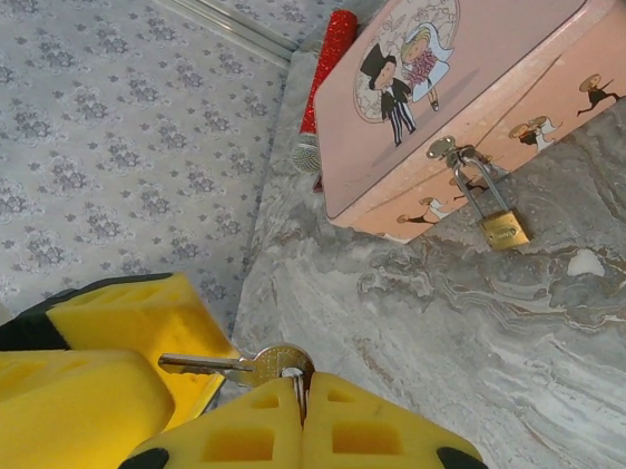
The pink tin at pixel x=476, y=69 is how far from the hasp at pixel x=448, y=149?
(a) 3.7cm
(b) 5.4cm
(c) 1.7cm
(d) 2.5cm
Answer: b
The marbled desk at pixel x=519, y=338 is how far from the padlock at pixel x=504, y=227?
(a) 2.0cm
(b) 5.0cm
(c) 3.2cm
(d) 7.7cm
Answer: d
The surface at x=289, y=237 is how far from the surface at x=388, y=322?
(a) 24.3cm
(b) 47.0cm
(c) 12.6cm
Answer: a
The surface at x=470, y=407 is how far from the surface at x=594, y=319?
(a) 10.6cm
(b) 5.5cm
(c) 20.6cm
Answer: a
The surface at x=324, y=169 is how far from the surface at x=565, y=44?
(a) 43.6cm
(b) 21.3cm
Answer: b
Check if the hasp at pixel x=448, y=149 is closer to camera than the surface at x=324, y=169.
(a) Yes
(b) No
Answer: a
